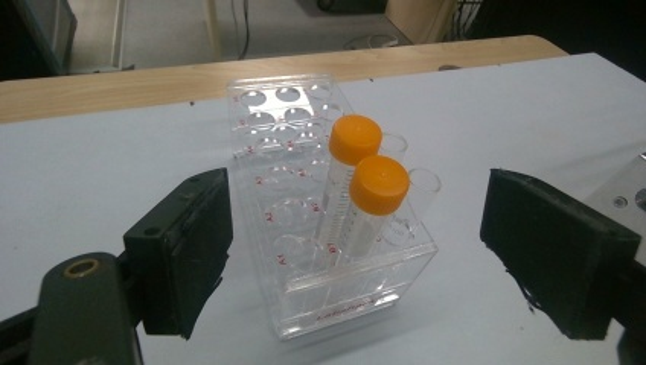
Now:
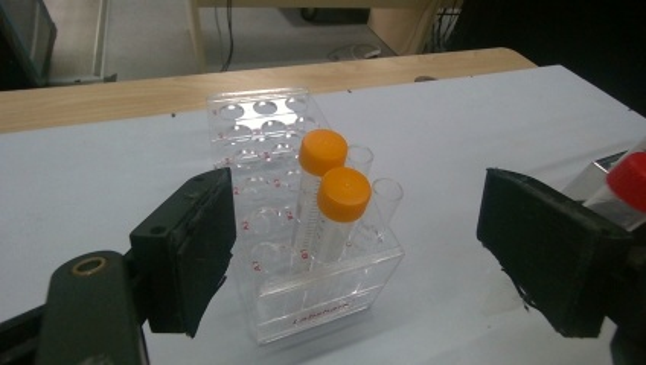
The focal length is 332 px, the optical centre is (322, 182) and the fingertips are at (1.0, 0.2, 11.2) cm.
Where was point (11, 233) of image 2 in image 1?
[32, 221]
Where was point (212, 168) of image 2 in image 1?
[231, 157]
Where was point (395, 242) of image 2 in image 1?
[427, 237]
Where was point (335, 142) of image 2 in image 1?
[369, 128]
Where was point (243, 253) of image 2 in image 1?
[264, 245]
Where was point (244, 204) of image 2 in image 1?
[266, 195]
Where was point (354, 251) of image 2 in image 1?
[383, 246]
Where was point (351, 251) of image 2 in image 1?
[380, 246]
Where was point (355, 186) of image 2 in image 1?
[393, 175]
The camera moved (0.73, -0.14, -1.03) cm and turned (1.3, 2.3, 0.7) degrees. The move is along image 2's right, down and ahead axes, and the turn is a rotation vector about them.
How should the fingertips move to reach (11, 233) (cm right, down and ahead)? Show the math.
Match in image 1: (32, 221)
Lens distortion: small
Without the rotation = (32, 221) rotated by (-1.3, -2.3, -0.7) degrees = (7, 234)
Shift in x = 7 - 11 = -4 px, too small to triangulate
Estimated depth: about 22.3 cm
Right of the camera: about -21.1 cm
Down from the camera: about 3.5 cm
Offset = (right, down, depth) - fingertips = (-21.1, 3.5, 22.3) - (1.0, 0.2, 11.2) = (-22.1, 3.3, 11.1) cm
Would closing now pinch that exact spot? no
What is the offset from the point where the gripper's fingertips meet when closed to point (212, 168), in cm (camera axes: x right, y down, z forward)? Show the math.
Match in image 1: (231, 157)
Lens distortion: small
Without the rotation = (231, 157) rotated by (-1.3, -2.3, -0.7) degrees = (216, 166)
Shift in x = 216 - 212 = 4 px, too small to triangulate
Estimated depth: about 28.8 cm
Right of the camera = (x - centre x) * depth / focal length = (212 - 322) * 28.8 / 332 = -9.5 cm
Down from the camera = (y - centre y) * depth / focal length = (168 - 182) * 28.8 / 332 = -1.2 cm
Offset = (right, down, depth) - fingertips = (-9.5, -1.2, 28.8) - (1.0, 0.2, 11.2) = (-10.5, -1.4, 17.6) cm
Would closing now pinch that exact spot? no
